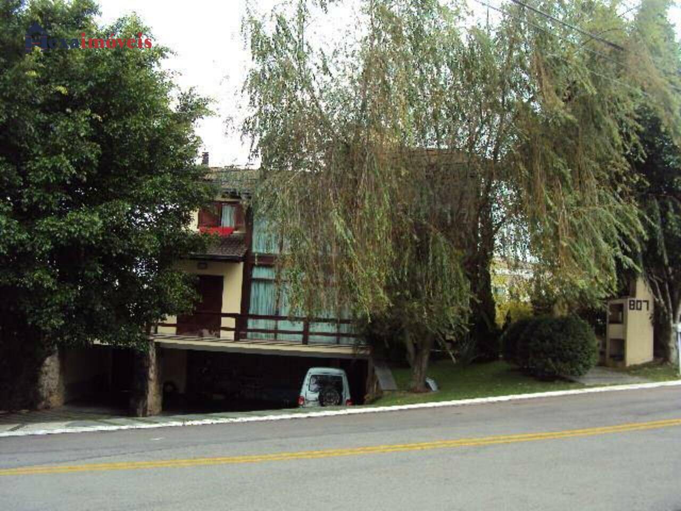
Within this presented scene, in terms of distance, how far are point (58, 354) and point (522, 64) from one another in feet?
58.8

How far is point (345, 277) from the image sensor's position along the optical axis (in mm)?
12773

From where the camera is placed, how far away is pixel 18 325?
15.3m

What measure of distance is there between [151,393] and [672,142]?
17577 millimetres

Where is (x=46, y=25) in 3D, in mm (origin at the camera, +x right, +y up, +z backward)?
(-6210, 4841, -13977)

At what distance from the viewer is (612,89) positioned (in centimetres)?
1332

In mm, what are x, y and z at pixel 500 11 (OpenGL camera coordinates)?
(3127, 4756, -12922)

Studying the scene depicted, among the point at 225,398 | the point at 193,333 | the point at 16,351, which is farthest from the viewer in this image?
the point at 225,398

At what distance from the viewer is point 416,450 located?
898 centimetres

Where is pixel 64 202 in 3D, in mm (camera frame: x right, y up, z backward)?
(-5672, 1086, -13602)

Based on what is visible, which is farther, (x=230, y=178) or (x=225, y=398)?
(x=225, y=398)

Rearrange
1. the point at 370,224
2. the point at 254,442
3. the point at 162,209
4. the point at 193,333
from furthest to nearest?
the point at 193,333 > the point at 162,209 > the point at 370,224 > the point at 254,442

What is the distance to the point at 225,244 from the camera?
2425cm

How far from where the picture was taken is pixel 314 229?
12836 millimetres

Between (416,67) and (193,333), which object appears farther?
(193,333)

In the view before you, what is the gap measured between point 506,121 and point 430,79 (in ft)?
6.08

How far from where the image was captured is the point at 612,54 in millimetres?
13484

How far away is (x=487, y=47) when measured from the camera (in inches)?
513

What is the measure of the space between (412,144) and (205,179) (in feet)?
22.2

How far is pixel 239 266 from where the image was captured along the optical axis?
24.3 meters

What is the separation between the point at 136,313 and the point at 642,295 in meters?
14.6

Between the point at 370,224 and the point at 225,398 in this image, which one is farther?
the point at 225,398

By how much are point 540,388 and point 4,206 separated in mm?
12287
